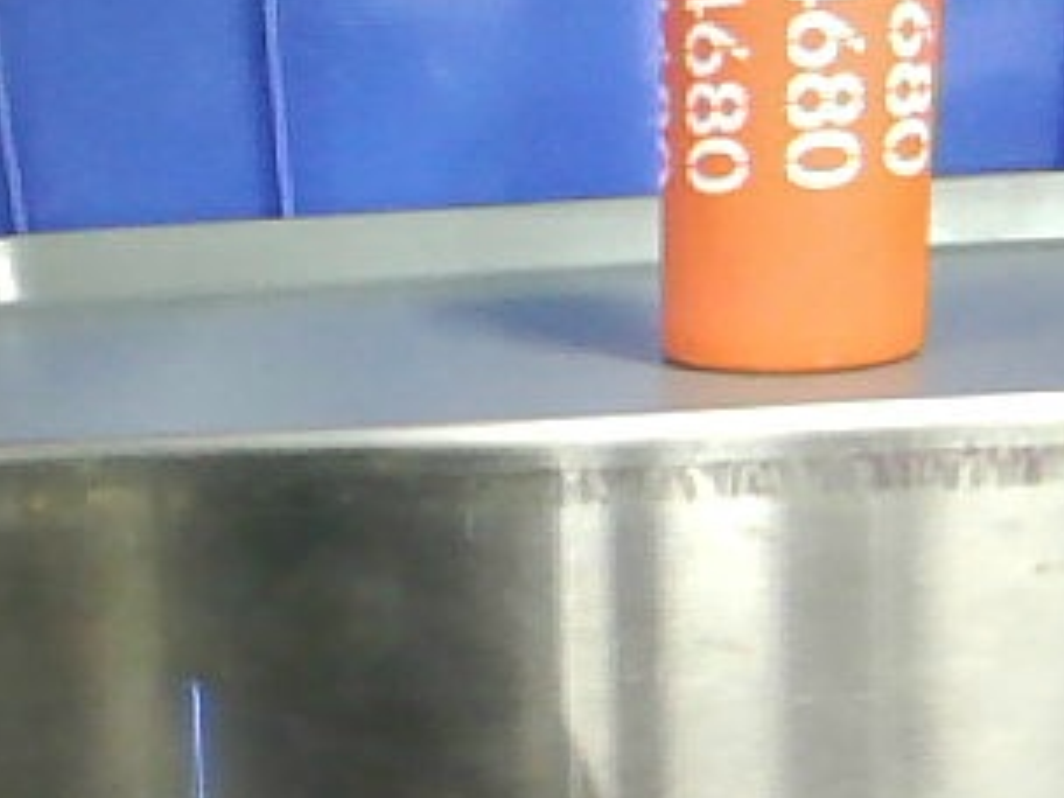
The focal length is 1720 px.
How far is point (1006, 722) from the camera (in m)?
0.216
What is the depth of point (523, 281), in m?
0.414
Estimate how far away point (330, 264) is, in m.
0.432
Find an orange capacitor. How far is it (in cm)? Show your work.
Location: (799, 124)
Edges: (666, 117), (936, 117)
Span in the image = 936 - 666 = 270 px
Real span ≈ 4.4 cm
Distance from the camera = focal length * real span / span in the image = 1720 * 4.4 / 270 = 28.0 cm
